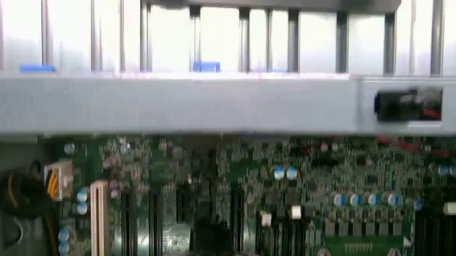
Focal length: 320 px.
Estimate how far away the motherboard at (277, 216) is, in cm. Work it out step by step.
Actual size ≈ 27.4 cm
Edge pixels: (59, 213), (415, 219)
Size in the image = √((415 − 59)² + (219 − 213)²) = 356 px
Distance from the camera = focal length × actual size ÷ size in the image = 320 × 27.4 ÷ 356 = 24.6 cm
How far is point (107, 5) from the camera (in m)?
0.252
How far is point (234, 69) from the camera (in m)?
0.256
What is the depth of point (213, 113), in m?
0.088
